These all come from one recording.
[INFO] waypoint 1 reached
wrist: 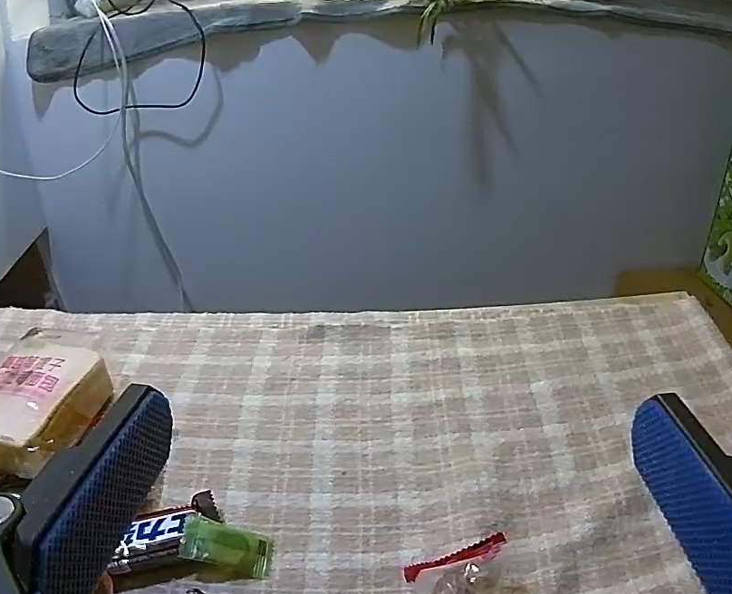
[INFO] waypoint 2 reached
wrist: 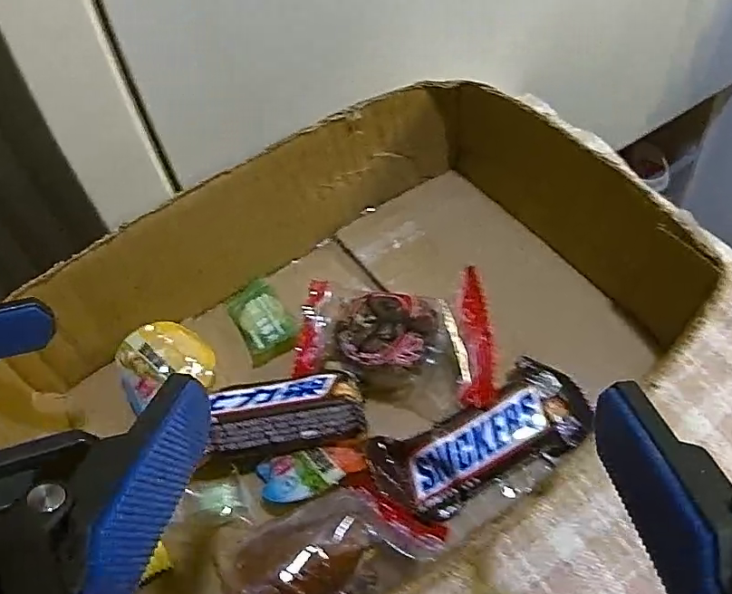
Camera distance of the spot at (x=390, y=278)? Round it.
Approximately 26 centimetres
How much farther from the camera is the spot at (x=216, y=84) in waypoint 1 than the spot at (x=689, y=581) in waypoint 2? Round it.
64 centimetres
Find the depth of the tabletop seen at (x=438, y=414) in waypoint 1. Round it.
Approximately 34 centimetres
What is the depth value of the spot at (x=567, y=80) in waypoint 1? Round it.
Approximately 69 centimetres
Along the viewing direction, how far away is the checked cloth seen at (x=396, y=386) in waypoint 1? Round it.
Approximately 36 centimetres
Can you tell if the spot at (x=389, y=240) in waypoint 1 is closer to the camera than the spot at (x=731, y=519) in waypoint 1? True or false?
False
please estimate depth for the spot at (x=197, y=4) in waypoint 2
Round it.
Approximately 21 centimetres
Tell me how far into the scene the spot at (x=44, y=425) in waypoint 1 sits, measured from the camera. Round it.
Approximately 28 centimetres
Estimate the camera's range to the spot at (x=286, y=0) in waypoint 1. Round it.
Approximately 63 centimetres
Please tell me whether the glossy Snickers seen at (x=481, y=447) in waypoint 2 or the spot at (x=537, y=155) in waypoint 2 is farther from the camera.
The spot at (x=537, y=155) in waypoint 2
